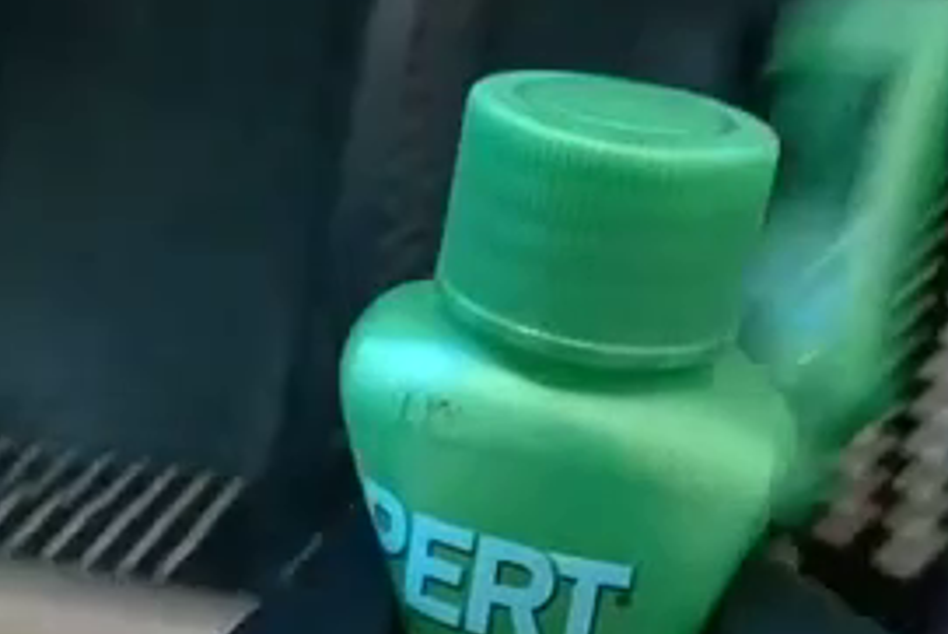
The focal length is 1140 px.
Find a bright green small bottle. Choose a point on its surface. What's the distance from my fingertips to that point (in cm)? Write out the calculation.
Where the fingertips would meet: at (536, 570), depth ≈ 10.9 cm
Bright green small bottle: at (568, 425), depth ≈ 7.5 cm
Ahead = object depth − fingertip depth = 7.5 − 10.9 = -3.4 cm
Right of the fingertips ≈ -0.1 cm
Down from the fingertips ≈ -1.5 cm
Total distance = √(ahead² + right² + down²) = √((-3.4)² + (-0.1)² + (-1.5)²) = 3.7 cm
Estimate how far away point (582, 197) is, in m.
0.072
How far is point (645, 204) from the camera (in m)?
0.072
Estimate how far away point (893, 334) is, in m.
0.207
